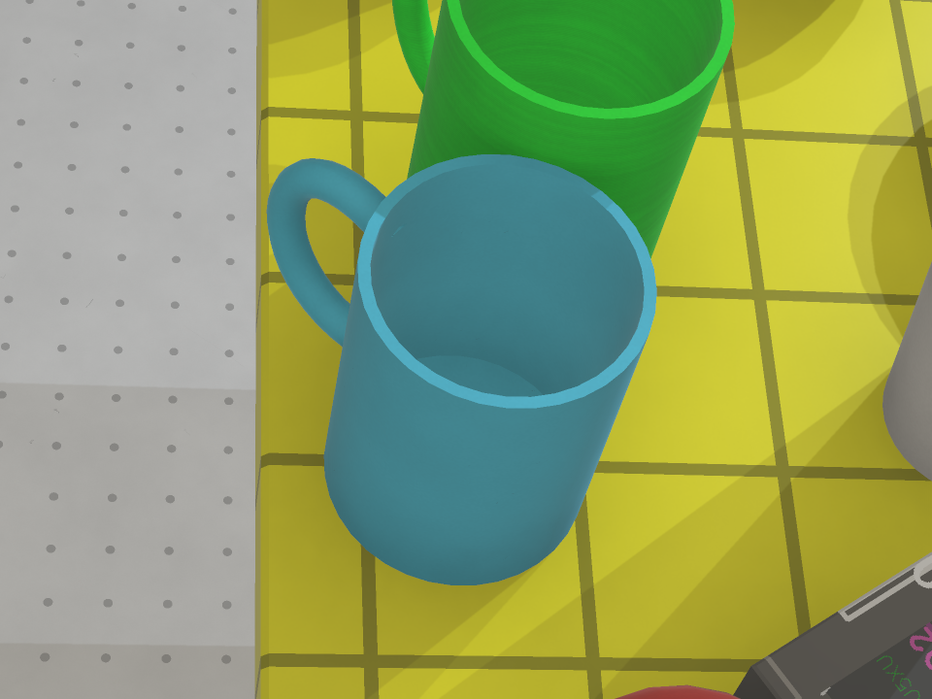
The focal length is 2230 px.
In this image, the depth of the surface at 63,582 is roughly 139 cm.
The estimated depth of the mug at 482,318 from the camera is 59 cm.
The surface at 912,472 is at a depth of 61 cm.
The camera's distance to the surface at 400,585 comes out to 57 cm.
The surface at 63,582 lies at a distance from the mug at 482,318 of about 85 cm.
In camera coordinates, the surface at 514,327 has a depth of 59 cm.
